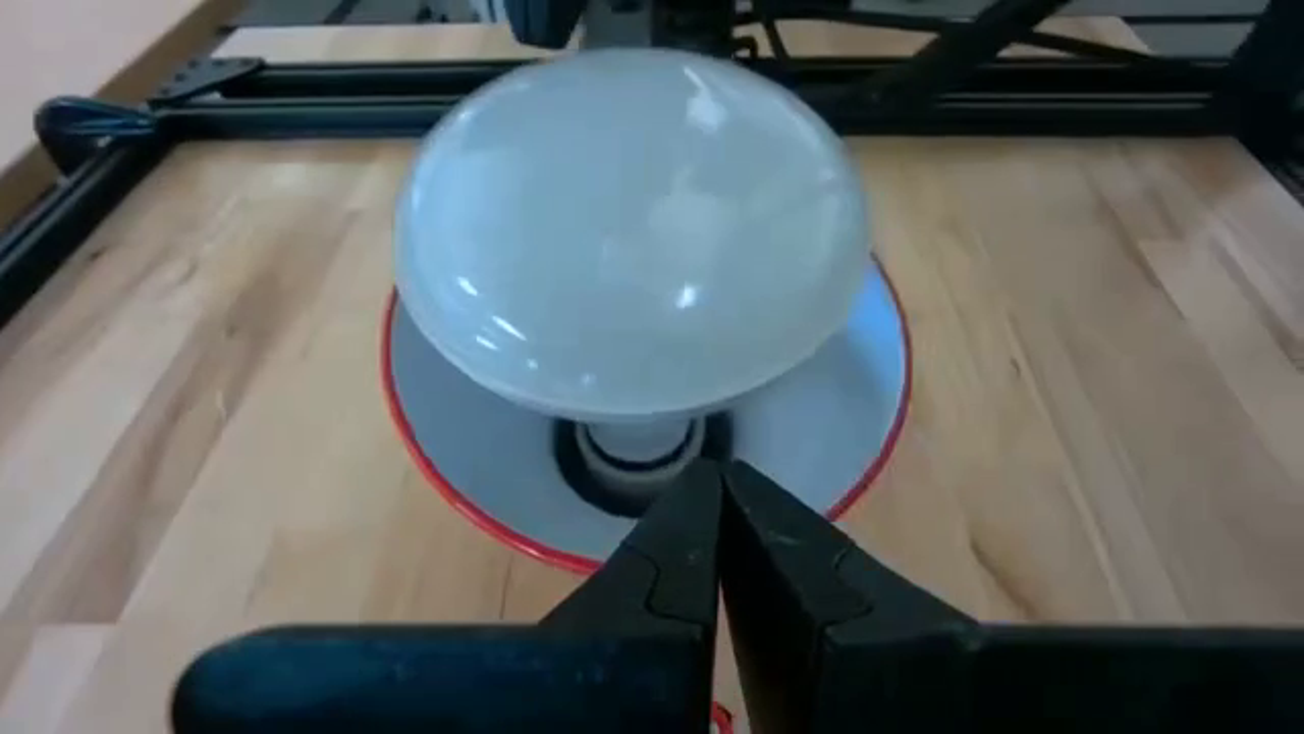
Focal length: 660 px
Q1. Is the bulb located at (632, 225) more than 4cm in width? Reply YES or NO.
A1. YES

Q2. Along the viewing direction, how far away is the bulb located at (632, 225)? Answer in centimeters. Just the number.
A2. 11.0

